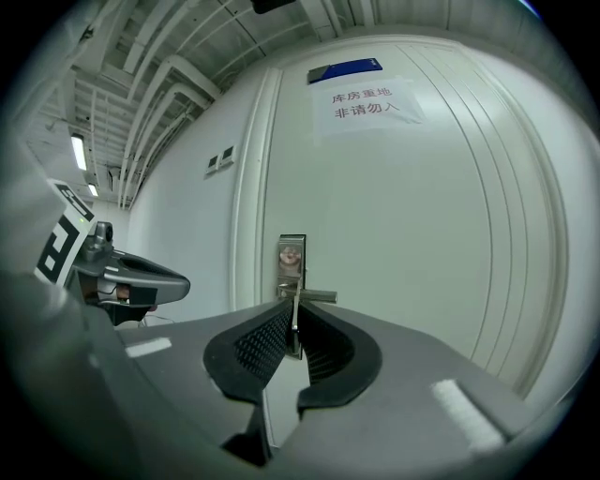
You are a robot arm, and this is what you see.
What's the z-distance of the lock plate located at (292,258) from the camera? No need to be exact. 32 centimetres
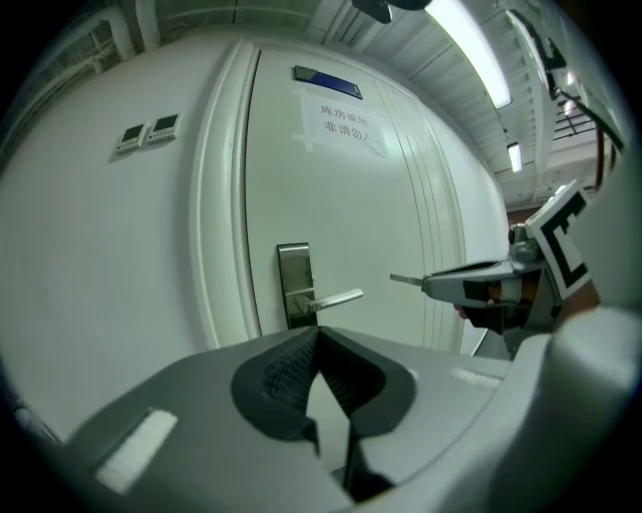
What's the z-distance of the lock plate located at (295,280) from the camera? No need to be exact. 30 centimetres
